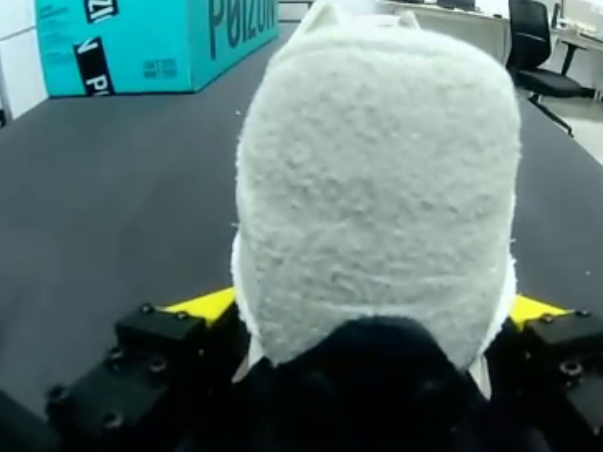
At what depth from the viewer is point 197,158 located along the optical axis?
0.253 m

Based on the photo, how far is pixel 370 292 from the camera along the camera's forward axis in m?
0.063

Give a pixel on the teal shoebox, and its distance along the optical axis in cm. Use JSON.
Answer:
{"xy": [158, 20], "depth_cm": 31.4}

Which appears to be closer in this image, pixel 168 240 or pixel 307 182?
pixel 307 182

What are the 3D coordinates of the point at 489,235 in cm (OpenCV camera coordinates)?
(3.5, 0.3, 6.0)

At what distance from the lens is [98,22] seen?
1.049 ft

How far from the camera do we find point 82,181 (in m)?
0.230

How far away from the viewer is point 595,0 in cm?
202.2

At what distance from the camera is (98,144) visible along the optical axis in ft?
0.910

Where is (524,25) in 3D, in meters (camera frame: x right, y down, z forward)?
(1.505, -1.351, 1.740)

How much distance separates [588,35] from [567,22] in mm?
302

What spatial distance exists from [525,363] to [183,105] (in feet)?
1.201

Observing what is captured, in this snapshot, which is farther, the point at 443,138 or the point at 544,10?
the point at 544,10

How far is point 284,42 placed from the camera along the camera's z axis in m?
0.607

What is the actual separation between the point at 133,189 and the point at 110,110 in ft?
0.633

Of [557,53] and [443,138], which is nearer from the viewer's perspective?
[443,138]

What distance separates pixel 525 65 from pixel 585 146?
0.746 m

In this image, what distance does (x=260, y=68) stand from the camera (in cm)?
45.0
